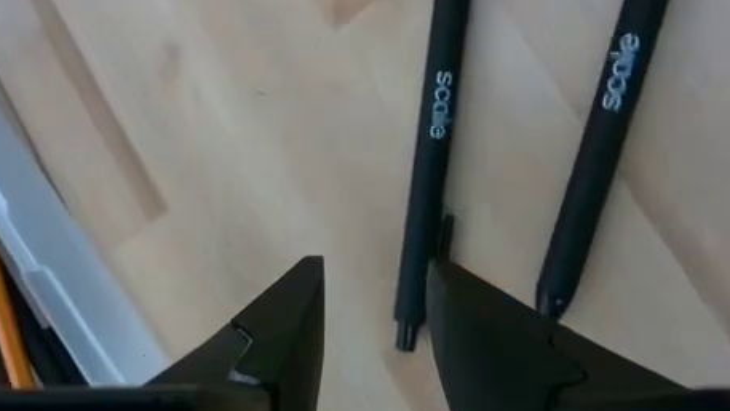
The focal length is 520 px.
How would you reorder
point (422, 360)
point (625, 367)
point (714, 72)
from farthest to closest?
1. point (422, 360)
2. point (714, 72)
3. point (625, 367)

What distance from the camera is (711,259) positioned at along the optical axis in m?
0.143

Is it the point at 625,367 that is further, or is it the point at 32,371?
the point at 32,371

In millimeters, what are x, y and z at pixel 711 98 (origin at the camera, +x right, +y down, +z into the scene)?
(88, -27, 137)

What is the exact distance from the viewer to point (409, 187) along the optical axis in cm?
16.0

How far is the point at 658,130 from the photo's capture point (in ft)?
0.462

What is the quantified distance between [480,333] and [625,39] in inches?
3.69

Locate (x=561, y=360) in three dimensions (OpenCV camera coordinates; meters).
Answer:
(0.024, 0.019, 0.066)

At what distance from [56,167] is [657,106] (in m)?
0.214

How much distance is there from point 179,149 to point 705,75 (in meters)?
0.163

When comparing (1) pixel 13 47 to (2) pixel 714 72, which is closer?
(2) pixel 714 72

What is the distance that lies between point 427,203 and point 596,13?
0.069 metres

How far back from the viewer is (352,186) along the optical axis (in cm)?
16.8

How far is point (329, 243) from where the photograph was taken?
173 mm

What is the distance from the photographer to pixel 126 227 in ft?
0.643

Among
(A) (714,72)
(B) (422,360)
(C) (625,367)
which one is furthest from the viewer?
(B) (422,360)

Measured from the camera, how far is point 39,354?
0.203 m

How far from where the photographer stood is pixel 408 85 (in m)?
0.158

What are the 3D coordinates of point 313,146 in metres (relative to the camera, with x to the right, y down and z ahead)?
(-0.017, -0.020, 0.170)

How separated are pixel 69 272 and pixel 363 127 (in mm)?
117

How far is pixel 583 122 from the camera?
0.145 m

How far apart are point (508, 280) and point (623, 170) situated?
4.4 cm
